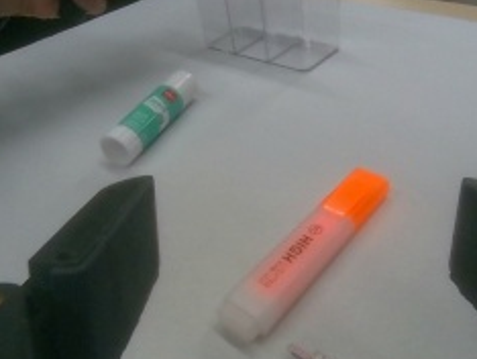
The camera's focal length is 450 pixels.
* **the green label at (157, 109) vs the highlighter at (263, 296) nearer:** The highlighter
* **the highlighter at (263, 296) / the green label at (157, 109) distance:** 18.1 cm
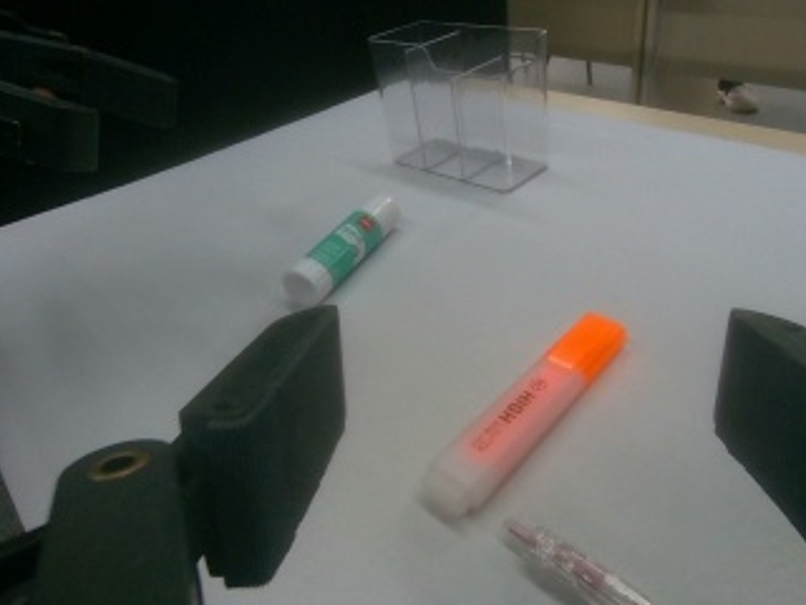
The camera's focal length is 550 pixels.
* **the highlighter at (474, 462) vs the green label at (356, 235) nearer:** The highlighter
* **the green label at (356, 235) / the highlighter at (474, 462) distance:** 18.3 cm
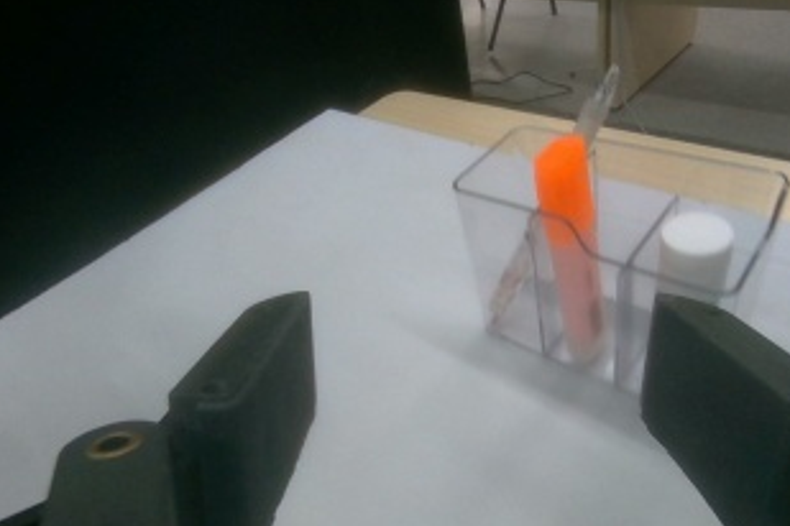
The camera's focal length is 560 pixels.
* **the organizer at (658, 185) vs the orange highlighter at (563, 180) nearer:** The orange highlighter
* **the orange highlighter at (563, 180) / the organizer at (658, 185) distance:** 6.5 cm
